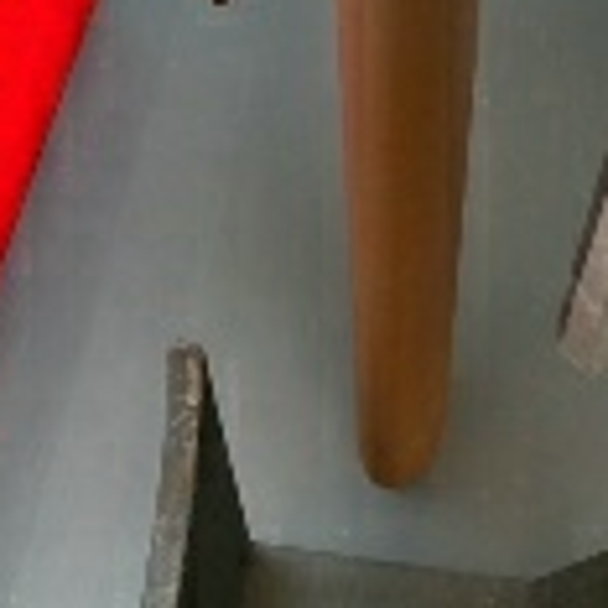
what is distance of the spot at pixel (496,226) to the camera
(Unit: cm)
26 centimetres
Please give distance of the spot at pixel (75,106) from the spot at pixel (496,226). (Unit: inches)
6 inches
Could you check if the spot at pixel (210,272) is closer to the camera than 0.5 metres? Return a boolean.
True
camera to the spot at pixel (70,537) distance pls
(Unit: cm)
22 centimetres
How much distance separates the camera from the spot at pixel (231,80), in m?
0.30 metres
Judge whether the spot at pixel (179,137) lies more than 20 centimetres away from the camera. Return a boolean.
True
